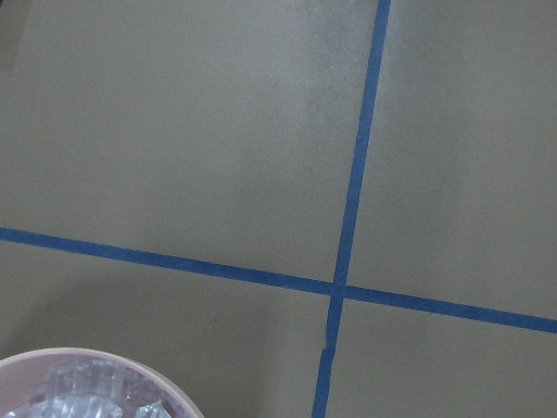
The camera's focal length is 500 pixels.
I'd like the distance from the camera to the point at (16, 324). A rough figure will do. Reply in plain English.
I'd estimate 395 millimetres.

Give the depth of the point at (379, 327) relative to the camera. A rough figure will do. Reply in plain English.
The camera is 380 millimetres from the point at (379, 327).

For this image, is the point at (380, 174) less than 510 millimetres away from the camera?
Yes.

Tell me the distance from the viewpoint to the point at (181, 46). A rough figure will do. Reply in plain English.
426 millimetres.

